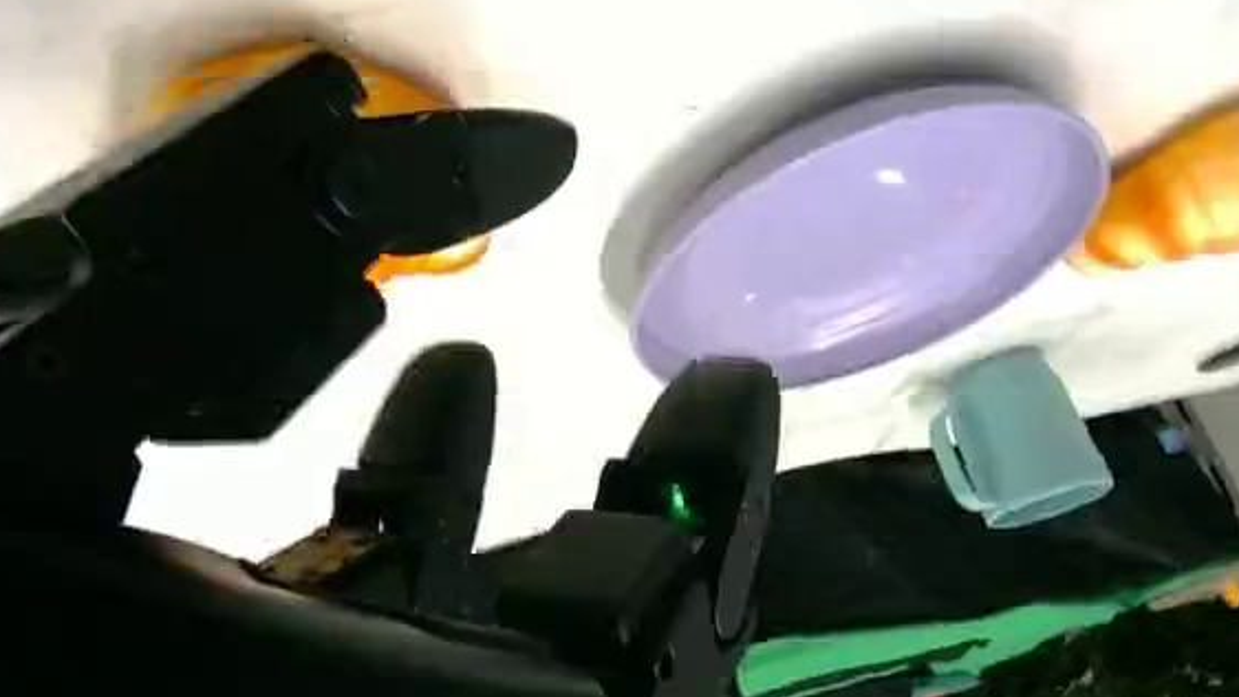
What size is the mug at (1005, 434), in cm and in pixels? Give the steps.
Actual span ≈ 11.3 cm
Opposite edges: (971, 365), (1048, 519)
Span in the image = √((1048 − 971)² + (519 − 365)²) = 172 px
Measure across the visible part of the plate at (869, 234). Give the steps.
Actual span ≈ 18.3 cm
Opposite edges: (634, 320), (1100, 152)
Span in the image = √((1100 − 634)² + (320 − 152)²) = 495 px
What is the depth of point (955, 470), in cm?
53.2
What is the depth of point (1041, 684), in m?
3.400
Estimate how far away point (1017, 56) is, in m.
0.289
